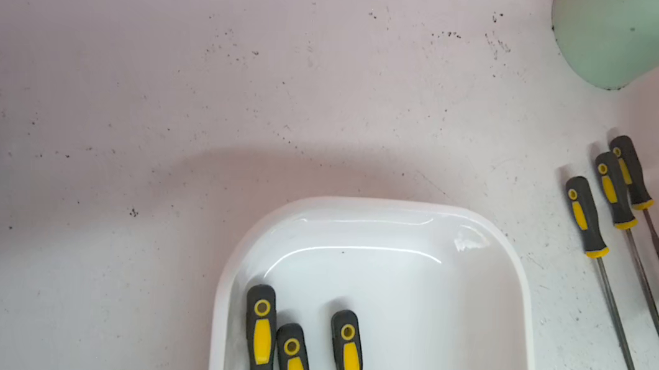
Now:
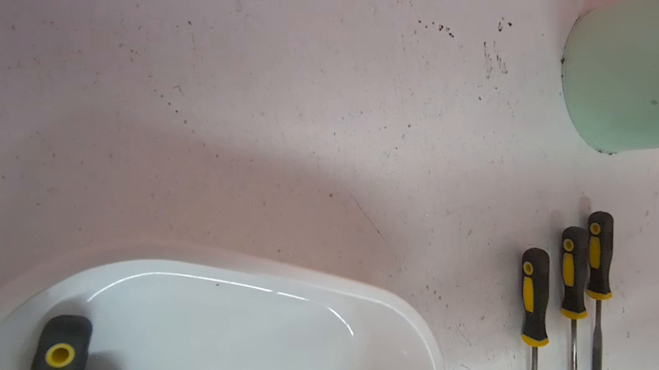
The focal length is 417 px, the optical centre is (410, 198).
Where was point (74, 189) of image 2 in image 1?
[242, 206]
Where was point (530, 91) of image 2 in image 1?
[533, 59]
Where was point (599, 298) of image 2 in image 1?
[644, 208]
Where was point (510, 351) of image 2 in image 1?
[579, 268]
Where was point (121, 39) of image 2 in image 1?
[246, 105]
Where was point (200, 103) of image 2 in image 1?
[302, 133]
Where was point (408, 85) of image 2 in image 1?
[437, 81]
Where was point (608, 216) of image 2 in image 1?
[626, 138]
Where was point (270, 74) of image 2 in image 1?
[340, 101]
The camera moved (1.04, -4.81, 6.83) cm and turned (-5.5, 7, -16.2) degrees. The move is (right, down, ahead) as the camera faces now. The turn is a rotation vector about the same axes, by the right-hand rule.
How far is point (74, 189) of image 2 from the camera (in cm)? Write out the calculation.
In image 1: (242, 206)
Lens distortion: small
With the camera's turn undone = (242, 206) rotated by (5.5, -7, 16.2) degrees = (189, 108)
Disparity in x = 189 − 74 = 115 px
Pixels from centre = 189 − 410 = -221 px
Depth = (focal length × move right − pixels from centre × move ahead) ÷ disparity = (417 × 1.04 − (-221) × 6.83) ÷ 115 = (433.68 − (-1509.43)) ÷ 115 = 1943.11 ÷ 115 = 16.9 cm
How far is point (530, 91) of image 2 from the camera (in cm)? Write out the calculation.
In image 1: (533, 59)
Lens distortion: small, but non-square pixels can throw off triangulation
Depth ≈ 29.2 cm
